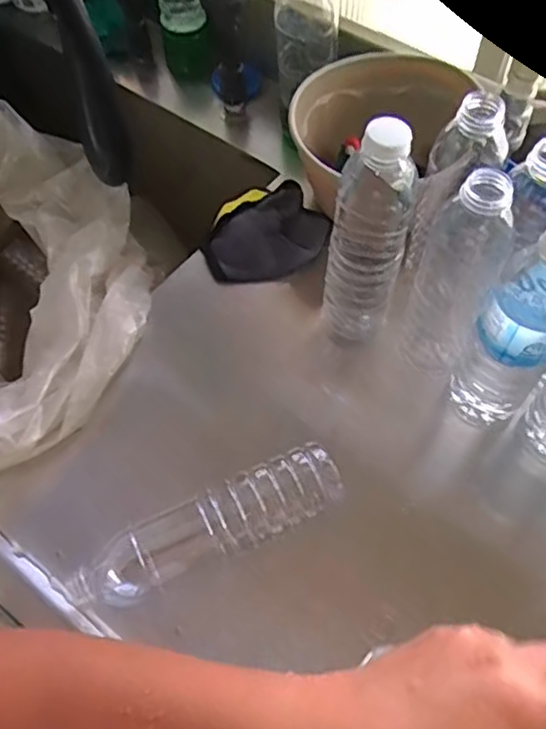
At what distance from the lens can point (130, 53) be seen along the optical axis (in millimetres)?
843

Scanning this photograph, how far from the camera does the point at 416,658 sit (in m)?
0.300

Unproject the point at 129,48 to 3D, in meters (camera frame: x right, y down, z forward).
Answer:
(-0.186, -0.409, 0.837)

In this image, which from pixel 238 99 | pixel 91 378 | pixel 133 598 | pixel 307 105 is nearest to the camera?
pixel 133 598

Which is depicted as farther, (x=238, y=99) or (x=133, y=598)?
(x=238, y=99)

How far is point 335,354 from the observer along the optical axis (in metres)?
0.604

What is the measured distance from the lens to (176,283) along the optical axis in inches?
24.94

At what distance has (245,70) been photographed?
0.730 m

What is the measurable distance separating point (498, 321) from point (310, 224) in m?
0.283

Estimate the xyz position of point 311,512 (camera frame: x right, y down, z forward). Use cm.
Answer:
(3.0, 11.3, 49.5)

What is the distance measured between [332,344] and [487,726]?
37.8 cm

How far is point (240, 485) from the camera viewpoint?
491 mm

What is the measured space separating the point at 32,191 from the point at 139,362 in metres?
0.353

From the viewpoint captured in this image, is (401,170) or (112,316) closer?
(401,170)

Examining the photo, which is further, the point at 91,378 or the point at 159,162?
the point at 159,162

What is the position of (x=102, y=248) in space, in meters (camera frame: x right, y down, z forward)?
(-0.166, -0.113, 0.633)

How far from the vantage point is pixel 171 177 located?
0.819m

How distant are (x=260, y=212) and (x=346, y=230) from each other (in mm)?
167

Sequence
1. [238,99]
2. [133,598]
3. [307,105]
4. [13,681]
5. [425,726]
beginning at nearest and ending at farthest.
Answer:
[425,726], [13,681], [133,598], [307,105], [238,99]

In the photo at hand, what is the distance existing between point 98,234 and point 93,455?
21.7 cm

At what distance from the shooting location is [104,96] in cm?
57.6

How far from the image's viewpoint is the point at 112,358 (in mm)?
564

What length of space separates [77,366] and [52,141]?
1.449ft
